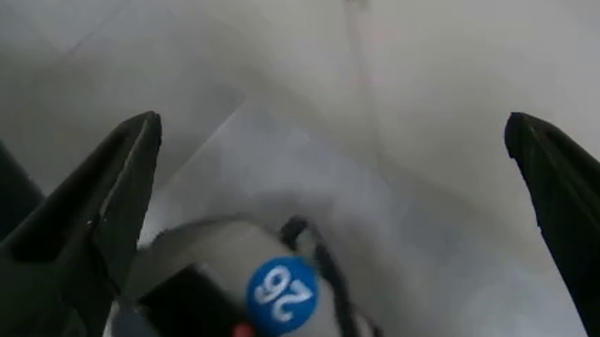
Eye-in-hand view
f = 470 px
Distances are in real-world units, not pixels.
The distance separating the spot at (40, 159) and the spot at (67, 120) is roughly 3.2 inches.
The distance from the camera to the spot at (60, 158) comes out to 32.2 inches.
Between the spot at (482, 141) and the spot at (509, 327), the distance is 17.5 inches.
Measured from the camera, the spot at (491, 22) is 11.9 inches away.
